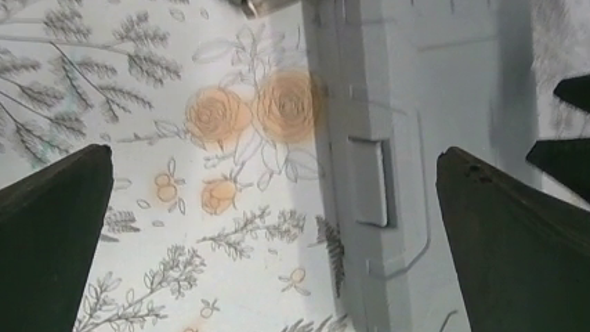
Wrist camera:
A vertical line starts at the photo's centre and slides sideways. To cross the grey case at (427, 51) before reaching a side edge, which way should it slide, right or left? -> right
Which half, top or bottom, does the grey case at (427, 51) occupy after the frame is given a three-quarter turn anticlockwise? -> bottom
